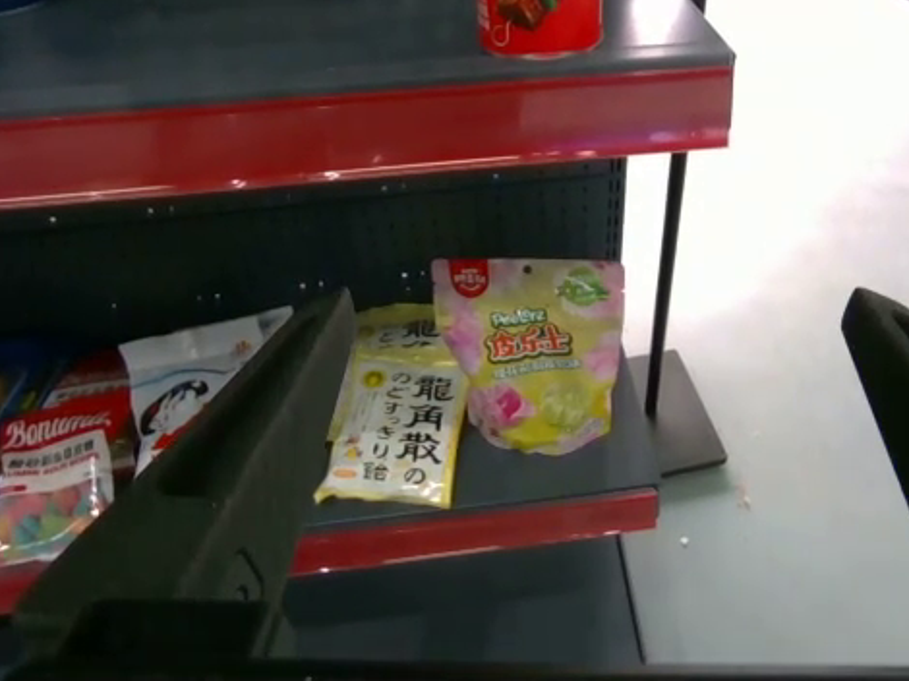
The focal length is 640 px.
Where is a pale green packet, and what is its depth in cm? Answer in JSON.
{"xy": [527, 353], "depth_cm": 59.0}
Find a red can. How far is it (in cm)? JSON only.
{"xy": [540, 14], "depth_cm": 30.3}
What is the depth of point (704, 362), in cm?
140.1
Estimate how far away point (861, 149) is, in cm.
192.3
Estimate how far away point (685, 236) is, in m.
1.666
